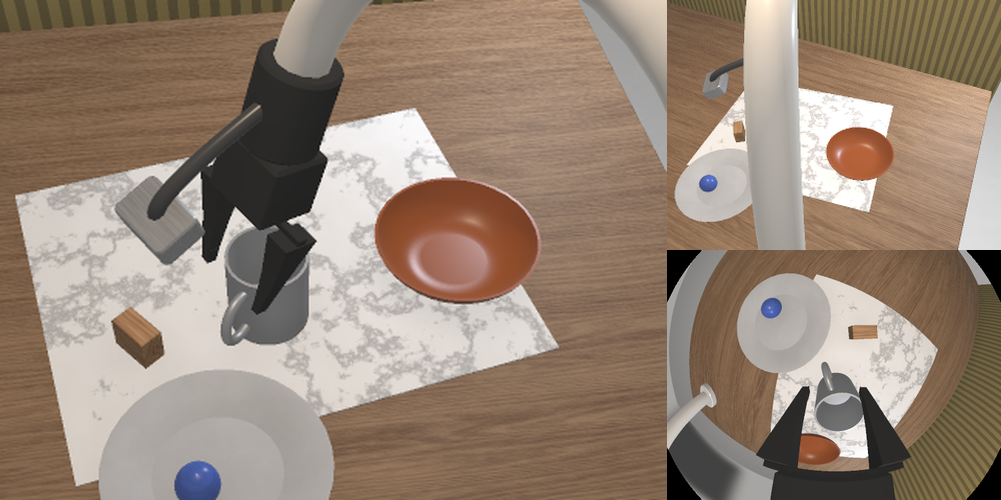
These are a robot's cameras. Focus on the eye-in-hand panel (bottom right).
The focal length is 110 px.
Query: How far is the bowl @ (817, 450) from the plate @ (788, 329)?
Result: 35.8 centimeters
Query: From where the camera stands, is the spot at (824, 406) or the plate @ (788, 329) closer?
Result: The plate @ (788, 329)
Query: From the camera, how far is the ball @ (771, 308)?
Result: 14.5 centimeters
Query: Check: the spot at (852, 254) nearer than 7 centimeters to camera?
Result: No
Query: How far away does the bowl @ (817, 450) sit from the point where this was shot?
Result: 31.4 centimeters
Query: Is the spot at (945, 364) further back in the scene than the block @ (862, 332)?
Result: Yes
